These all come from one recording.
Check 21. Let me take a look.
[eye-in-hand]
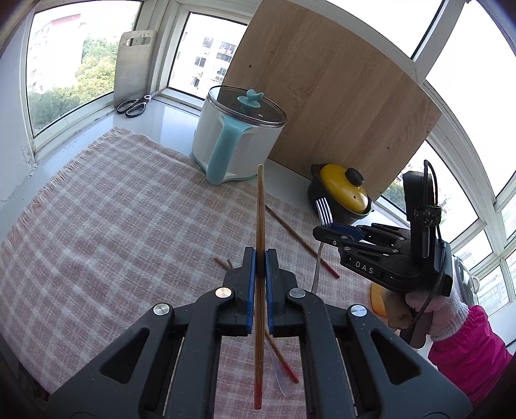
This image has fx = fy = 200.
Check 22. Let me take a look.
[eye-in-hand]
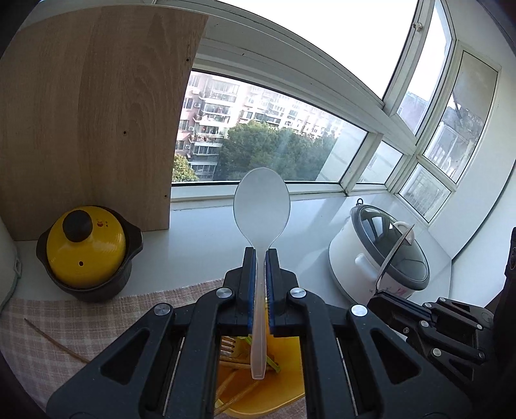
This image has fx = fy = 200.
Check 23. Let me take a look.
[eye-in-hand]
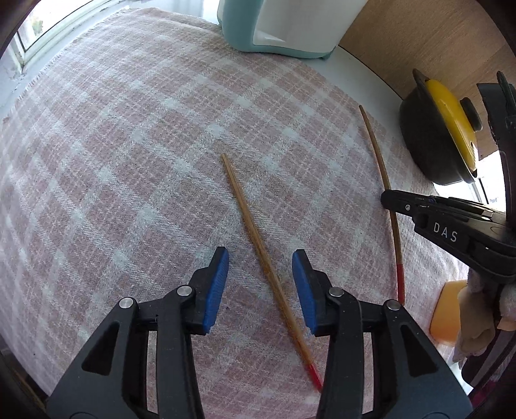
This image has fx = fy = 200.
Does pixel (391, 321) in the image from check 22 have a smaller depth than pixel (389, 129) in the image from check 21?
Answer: yes
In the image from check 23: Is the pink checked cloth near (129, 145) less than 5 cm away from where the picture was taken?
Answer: no
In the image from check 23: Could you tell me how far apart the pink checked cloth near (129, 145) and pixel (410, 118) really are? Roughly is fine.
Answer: 32 cm
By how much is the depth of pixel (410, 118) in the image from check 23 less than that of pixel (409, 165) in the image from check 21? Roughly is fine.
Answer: 37 cm
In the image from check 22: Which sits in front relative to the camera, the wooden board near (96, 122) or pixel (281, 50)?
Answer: the wooden board near (96, 122)
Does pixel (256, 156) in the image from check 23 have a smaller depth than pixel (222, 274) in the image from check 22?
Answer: yes
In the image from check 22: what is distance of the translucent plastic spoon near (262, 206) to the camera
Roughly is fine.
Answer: 13 cm
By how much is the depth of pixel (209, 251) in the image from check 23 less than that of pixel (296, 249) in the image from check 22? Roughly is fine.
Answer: 36 cm
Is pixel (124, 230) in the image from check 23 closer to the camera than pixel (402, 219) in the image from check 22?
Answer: yes
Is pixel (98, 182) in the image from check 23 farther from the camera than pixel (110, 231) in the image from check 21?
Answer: no
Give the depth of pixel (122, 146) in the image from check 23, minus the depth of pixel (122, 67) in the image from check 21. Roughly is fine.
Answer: -22 cm
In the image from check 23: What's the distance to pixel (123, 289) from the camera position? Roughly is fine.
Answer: 10 cm
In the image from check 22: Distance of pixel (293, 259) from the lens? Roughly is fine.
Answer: 45 cm
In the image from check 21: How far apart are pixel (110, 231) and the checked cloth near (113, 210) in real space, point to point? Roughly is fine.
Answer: 4 cm
